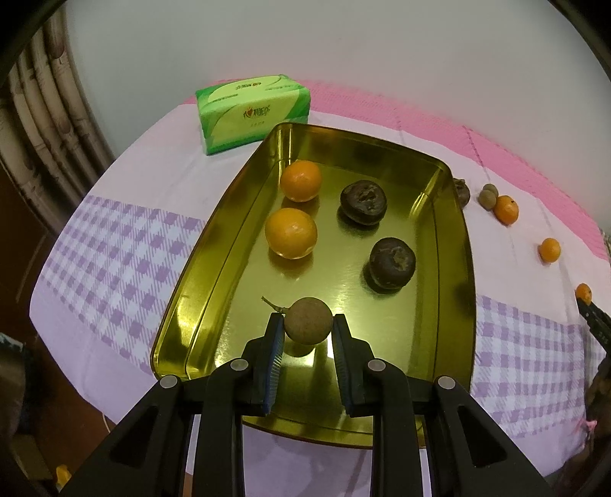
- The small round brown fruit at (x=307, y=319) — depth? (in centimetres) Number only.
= 10.8
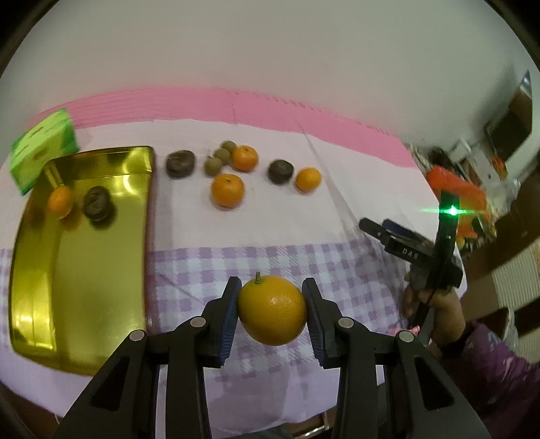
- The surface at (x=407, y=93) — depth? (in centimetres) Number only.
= 44.4
